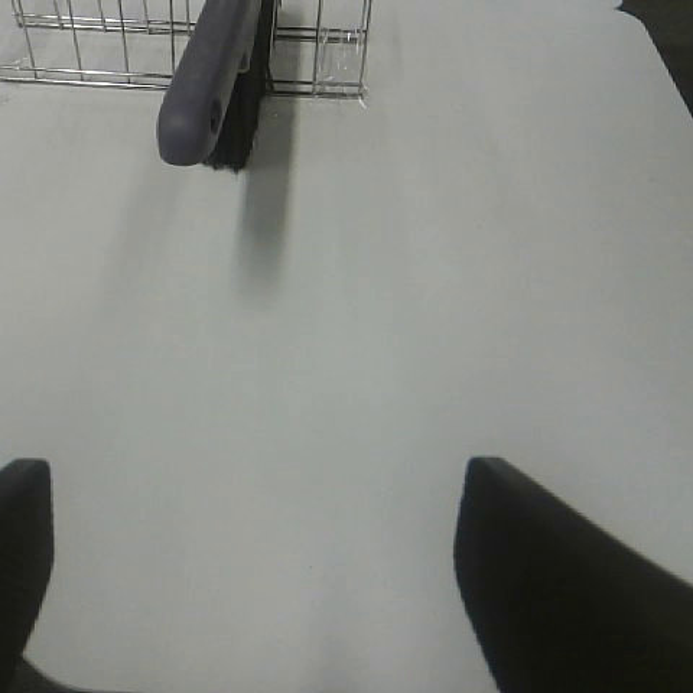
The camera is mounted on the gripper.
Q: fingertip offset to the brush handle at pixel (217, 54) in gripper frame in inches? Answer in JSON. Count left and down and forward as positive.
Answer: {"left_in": 0.5, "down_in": -2.7, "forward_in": 11.6}
